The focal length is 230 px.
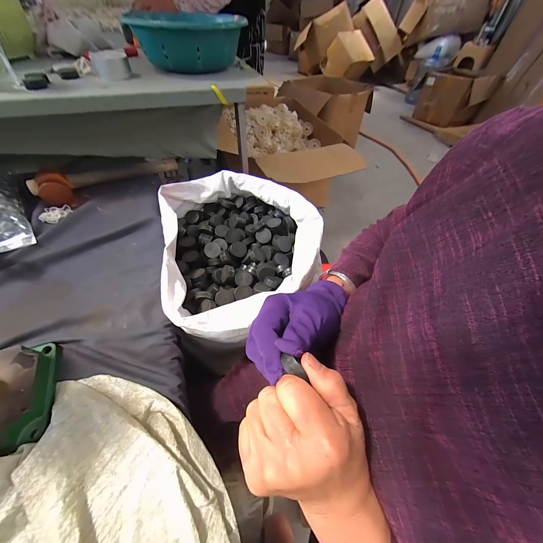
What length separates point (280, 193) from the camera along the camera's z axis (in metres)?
0.506

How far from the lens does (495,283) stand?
156 mm

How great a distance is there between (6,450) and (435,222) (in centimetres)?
47.6

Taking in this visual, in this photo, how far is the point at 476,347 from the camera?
151 mm

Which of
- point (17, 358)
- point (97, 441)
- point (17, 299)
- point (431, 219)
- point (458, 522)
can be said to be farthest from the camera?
point (17, 299)

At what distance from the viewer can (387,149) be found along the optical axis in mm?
1763

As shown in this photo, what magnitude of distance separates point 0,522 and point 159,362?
0.169 metres

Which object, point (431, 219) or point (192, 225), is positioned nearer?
point (431, 219)

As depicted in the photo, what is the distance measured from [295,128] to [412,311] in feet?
4.295

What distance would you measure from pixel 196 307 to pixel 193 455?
21.1cm

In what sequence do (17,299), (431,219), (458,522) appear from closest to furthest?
1. (458,522)
2. (431,219)
3. (17,299)

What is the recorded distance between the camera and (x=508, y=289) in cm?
15.0

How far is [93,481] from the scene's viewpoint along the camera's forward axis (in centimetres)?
22.8

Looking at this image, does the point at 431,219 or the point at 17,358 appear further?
the point at 17,358

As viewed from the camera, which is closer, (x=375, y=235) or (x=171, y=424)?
(x=171, y=424)

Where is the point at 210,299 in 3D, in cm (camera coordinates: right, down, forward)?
(-10.3, 4.7, 39.3)

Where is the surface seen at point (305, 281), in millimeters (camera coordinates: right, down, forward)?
(53, 15, 371)

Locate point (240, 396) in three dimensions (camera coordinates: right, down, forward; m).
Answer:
(-0.047, 0.188, 0.352)

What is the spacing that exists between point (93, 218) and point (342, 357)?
0.541 metres

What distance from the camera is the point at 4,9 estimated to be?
0.514m

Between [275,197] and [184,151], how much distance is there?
0.353 metres

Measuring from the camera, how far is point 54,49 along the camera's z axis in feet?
1.884

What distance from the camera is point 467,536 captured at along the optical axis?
15.1 cm
